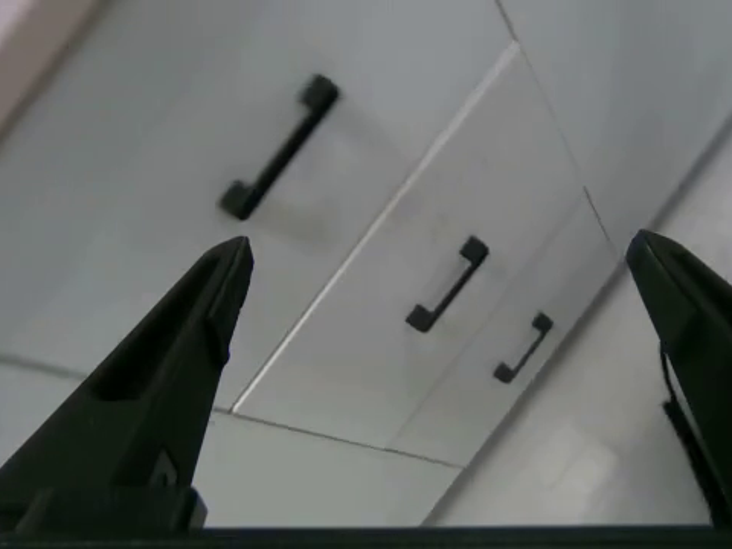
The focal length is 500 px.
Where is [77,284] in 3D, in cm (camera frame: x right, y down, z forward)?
(-15.8, 0.6, 29.1)

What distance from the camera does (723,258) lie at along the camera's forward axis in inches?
27.14

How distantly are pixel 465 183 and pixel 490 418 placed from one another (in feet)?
1.056

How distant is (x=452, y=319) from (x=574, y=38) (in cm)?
26.2

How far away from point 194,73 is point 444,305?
0.273 meters

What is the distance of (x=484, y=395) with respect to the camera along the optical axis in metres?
0.566

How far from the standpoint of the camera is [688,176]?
1.999 feet

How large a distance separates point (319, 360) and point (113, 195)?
0.195 m

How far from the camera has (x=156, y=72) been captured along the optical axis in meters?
0.264

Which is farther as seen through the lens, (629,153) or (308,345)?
(629,153)

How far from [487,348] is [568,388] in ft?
0.972

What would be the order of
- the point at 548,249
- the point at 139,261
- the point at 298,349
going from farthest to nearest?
the point at 548,249
the point at 298,349
the point at 139,261

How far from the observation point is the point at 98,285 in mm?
297

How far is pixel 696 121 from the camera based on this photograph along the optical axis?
0.564 meters

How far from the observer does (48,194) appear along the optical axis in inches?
10.42

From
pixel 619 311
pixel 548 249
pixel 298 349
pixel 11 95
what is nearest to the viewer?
pixel 11 95

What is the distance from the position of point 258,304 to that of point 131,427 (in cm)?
28.3

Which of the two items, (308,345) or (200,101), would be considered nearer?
(200,101)

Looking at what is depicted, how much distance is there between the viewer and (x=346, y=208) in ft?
1.177

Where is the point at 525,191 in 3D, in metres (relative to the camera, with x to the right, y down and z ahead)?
(0.146, -0.075, 0.447)

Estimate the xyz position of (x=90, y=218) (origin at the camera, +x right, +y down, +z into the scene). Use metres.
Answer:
(-0.144, -0.029, 0.279)

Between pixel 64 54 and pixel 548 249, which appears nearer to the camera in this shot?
pixel 64 54

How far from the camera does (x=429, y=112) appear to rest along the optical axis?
357 millimetres
